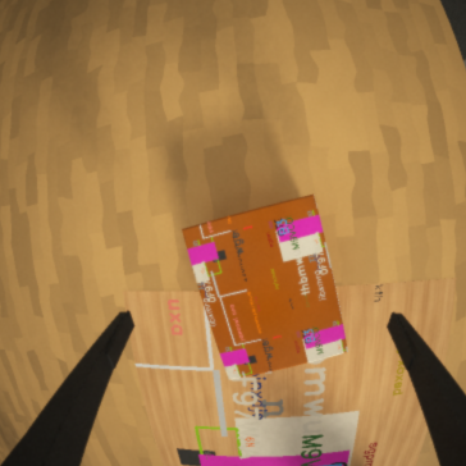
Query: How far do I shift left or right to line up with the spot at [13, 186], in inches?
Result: Left 7.5 inches.
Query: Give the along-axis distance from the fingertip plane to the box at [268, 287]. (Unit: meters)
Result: 0.023 meters.
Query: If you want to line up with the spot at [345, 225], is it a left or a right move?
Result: Right.
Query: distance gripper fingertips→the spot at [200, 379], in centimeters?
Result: 9.9 centimeters.
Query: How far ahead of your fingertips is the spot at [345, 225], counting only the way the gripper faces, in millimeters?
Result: 70 millimeters.
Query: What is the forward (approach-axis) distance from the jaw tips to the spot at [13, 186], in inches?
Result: 3.5 inches.
